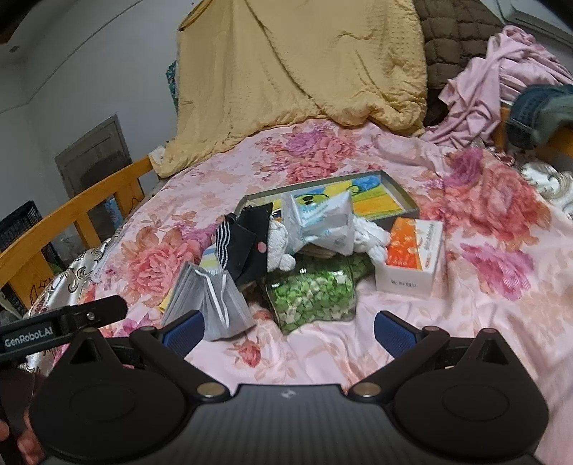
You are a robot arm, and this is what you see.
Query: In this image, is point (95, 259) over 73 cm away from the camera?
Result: no
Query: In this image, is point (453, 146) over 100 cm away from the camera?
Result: no
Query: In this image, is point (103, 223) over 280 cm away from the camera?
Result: no
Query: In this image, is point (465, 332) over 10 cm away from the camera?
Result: yes
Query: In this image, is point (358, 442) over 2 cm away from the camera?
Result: yes
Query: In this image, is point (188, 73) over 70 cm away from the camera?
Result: yes
